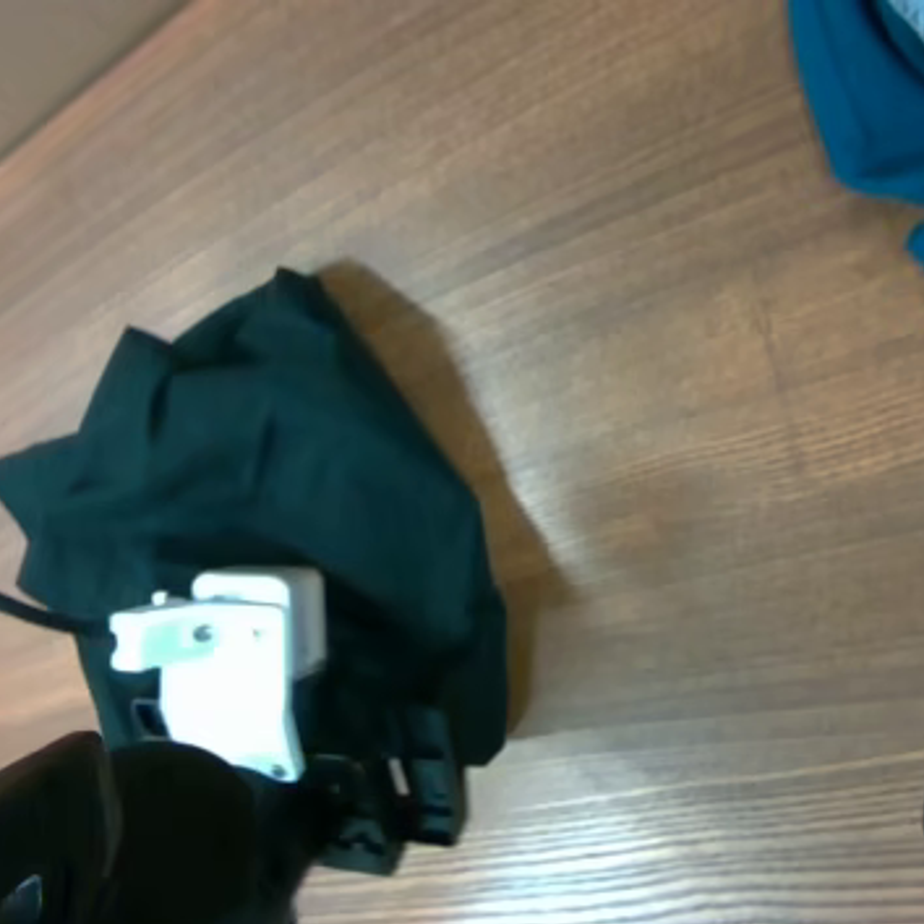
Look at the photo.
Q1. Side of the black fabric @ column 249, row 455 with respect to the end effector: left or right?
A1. left

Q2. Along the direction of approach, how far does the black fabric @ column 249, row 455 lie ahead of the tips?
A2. 32.6 centimetres

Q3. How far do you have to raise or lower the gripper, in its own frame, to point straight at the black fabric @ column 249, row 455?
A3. 10.4 centimetres down

